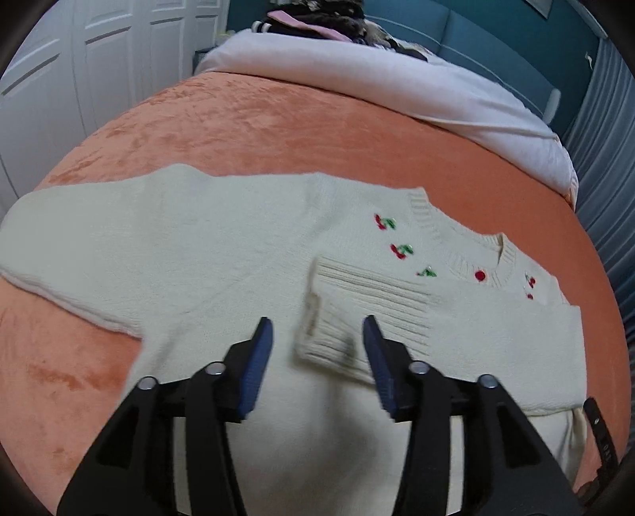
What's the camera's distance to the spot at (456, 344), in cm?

Depth: 13.5 centimetres.

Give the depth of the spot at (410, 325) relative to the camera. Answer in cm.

The spot at (410, 325) sits about 13.8 centimetres away.

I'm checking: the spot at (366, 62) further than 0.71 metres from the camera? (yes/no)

No.

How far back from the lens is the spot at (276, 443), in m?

Its depth is about 0.094 metres.

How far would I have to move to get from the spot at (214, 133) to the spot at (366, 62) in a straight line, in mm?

Close to 429 millimetres.

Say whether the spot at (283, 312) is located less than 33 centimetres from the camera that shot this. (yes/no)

Yes.

